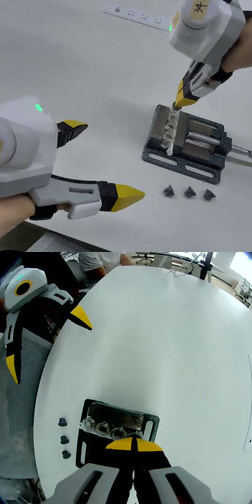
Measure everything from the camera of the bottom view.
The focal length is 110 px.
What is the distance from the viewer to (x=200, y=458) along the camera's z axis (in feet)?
0.471

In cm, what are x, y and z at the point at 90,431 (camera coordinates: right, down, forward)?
(-5.0, 7.3, 13.7)

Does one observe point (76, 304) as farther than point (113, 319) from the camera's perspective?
No

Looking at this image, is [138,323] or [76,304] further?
[138,323]

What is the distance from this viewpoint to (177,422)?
6.78 inches

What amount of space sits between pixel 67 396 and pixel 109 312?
0.230 metres

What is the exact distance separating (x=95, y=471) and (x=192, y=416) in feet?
0.619

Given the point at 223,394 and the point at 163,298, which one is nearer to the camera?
the point at 223,394

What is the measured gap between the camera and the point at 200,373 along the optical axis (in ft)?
0.620

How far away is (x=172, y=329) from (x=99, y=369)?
0.182 m

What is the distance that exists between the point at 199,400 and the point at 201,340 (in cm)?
13.9

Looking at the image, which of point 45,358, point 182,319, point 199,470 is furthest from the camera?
point 45,358

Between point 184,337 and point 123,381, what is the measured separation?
0.167 metres

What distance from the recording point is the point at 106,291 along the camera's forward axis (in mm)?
291

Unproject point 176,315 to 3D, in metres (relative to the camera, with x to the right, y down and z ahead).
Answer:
(0.126, -0.164, 0.232)

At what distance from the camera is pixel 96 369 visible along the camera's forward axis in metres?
0.215

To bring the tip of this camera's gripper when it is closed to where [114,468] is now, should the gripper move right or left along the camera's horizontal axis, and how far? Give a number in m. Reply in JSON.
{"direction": "left", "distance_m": 0.018}

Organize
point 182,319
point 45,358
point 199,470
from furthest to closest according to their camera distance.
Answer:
point 45,358
point 182,319
point 199,470

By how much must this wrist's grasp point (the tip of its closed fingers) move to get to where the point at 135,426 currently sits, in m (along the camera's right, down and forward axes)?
(0.002, -0.006, 0.018)

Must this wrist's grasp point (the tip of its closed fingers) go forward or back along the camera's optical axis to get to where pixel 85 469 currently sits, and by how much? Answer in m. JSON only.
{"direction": "back", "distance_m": 0.074}

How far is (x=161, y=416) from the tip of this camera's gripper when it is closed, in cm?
7.8

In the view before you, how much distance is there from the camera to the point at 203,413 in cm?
16.8

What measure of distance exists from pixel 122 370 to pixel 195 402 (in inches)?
6.05

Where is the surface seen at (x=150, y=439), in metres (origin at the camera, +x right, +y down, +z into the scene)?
(0.041, 0.105, 0.167)

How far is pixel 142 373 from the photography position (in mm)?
202

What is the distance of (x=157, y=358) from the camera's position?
206mm

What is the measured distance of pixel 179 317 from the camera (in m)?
0.229
